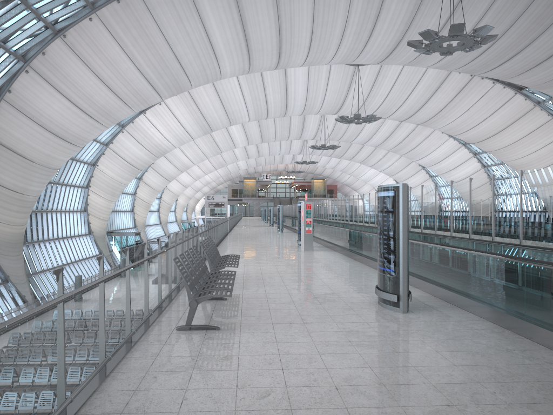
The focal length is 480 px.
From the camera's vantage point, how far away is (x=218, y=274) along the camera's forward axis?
776 centimetres

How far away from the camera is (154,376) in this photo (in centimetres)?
428

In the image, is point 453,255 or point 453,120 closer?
point 453,255

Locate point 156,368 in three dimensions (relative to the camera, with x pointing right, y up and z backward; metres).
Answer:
(-1.13, -1.51, -4.49)

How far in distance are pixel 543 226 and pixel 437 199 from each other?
14.5 feet

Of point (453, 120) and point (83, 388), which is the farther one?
point (453, 120)

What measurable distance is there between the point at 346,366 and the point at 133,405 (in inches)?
77.7

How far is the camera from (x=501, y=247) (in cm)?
869

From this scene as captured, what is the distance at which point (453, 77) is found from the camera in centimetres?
4304

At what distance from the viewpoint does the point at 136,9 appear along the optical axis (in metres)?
24.0

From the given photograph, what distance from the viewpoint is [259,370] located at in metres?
4.43

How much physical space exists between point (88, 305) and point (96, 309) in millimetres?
252

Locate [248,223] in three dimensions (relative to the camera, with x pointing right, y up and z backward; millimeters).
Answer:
(-3355, -1922, -57777)

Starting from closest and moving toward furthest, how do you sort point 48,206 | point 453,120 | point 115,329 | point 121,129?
point 115,329 < point 48,206 < point 121,129 < point 453,120

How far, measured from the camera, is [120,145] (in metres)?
44.0

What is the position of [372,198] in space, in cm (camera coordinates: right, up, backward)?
(375, 35, -1873)

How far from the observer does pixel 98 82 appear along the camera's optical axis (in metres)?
26.8

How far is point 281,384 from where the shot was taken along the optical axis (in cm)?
409

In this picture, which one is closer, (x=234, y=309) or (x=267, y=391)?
(x=267, y=391)

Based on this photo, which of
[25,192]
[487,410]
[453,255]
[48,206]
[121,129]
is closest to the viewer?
[487,410]

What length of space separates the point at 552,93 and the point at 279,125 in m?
34.3

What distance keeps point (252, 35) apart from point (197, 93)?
16.0 m

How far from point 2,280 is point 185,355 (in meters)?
28.9
